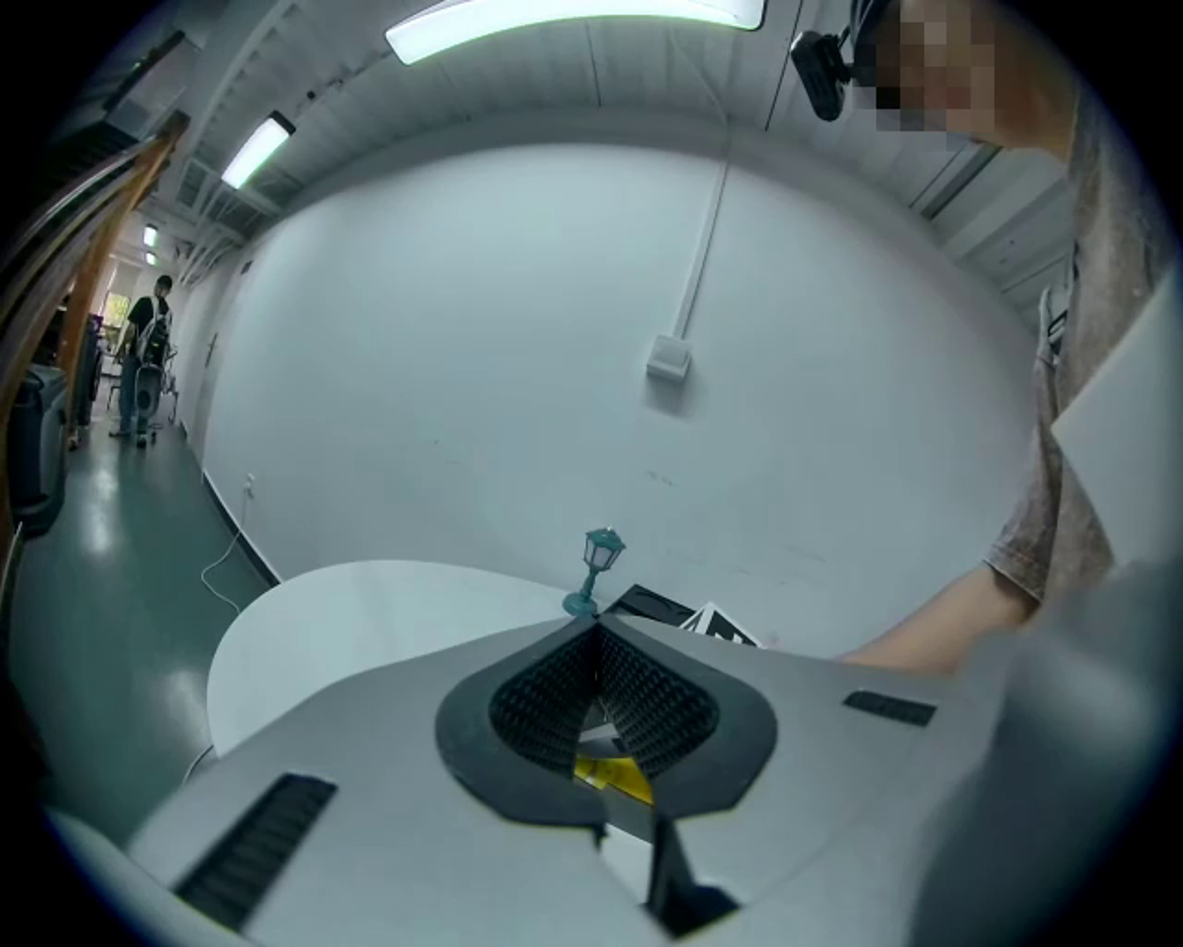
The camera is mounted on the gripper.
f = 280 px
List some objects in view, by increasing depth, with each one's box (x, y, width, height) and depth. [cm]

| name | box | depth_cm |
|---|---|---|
| black and white card | [680, 603, 83, 44] | 20.9 |
| teal miniature street lamp | [562, 527, 63, 89] | 51.9 |
| white wall socket box | [647, 335, 44, 48] | 58.1 |

